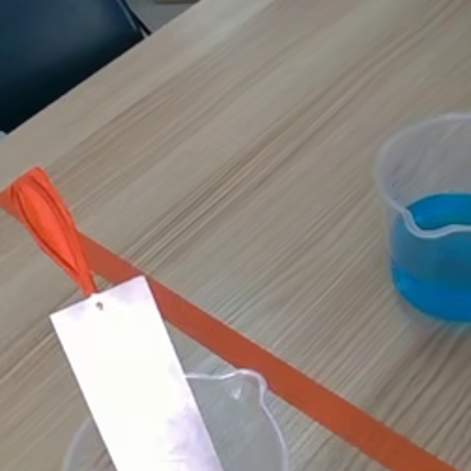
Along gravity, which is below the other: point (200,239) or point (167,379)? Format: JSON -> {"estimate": "point (200,239)"}
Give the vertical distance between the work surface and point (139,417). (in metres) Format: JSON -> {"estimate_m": 0.081}
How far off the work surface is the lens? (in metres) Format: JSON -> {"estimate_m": 0.354}
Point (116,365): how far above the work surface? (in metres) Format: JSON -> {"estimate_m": 0.103}
